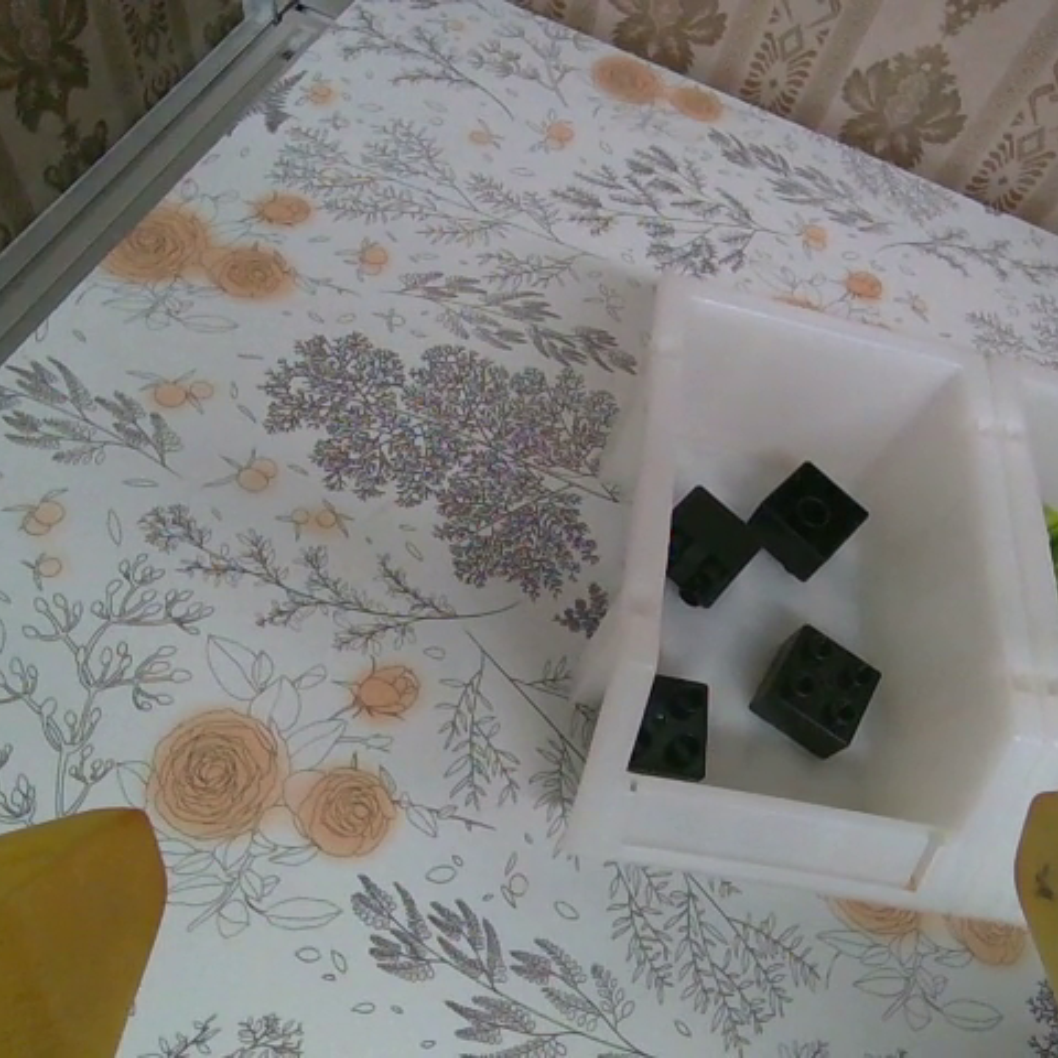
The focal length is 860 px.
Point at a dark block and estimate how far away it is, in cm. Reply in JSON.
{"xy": [816, 688], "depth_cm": 29.0}
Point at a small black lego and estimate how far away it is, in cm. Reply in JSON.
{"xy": [668, 750], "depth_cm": 27.1}
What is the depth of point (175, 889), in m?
0.243
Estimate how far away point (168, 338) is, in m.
0.330
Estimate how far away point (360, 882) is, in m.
0.254
